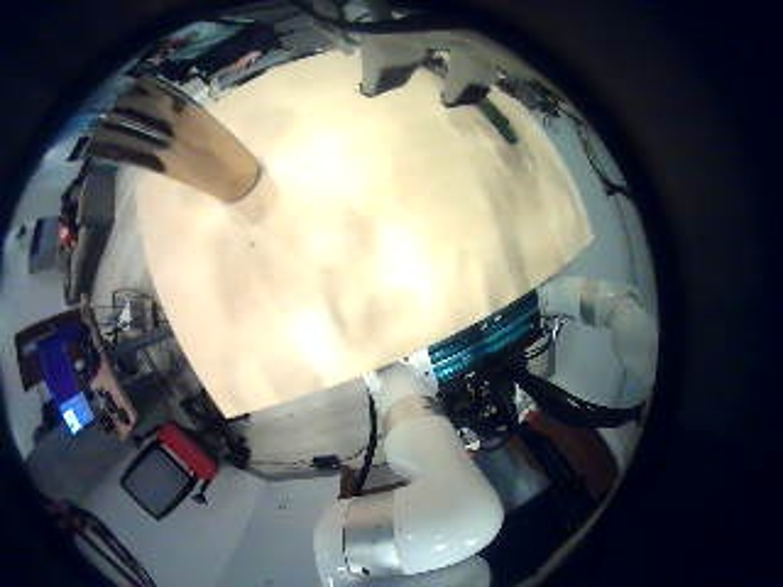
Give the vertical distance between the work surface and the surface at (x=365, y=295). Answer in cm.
0.0
